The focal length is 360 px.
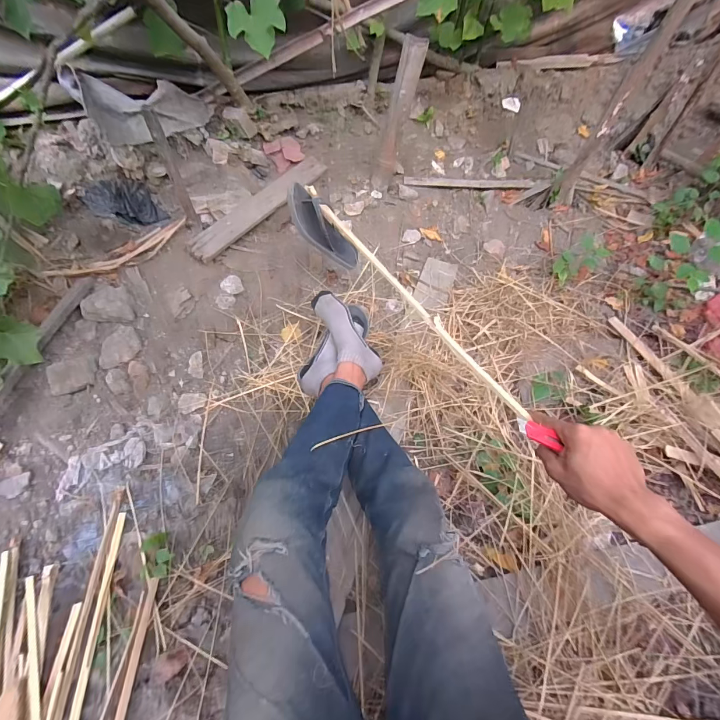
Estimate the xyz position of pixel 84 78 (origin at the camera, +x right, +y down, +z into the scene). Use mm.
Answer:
(-798, -814, 1054)

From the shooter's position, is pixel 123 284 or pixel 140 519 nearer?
pixel 140 519

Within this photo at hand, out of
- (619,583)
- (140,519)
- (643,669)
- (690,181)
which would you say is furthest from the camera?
(690,181)

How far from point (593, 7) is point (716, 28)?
0.582m

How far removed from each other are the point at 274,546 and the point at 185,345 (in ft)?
2.302

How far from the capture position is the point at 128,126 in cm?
110.9

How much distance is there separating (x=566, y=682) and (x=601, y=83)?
197.5 centimetres

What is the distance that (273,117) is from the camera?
1.307 m

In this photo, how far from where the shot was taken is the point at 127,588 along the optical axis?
0.703 metres

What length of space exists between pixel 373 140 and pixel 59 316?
1173 mm

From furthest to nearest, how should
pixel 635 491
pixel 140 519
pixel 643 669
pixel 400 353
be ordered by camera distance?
pixel 400 353 → pixel 140 519 → pixel 643 669 → pixel 635 491

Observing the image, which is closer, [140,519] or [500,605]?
[500,605]

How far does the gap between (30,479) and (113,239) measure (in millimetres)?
701

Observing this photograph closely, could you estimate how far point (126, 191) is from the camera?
1146 millimetres

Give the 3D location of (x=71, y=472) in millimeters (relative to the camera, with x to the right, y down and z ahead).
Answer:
(-661, 257, 837)

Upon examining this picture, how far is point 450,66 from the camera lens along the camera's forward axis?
142.5 centimetres

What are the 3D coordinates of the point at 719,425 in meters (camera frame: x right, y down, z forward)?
(0.797, 0.145, 0.809)

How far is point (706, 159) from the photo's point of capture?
4.213 feet

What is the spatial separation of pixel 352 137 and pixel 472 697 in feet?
5.126

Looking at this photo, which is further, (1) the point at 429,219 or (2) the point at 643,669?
(1) the point at 429,219

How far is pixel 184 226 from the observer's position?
1.150 m

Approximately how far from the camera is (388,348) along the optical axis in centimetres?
100.8

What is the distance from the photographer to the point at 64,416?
0.909 meters
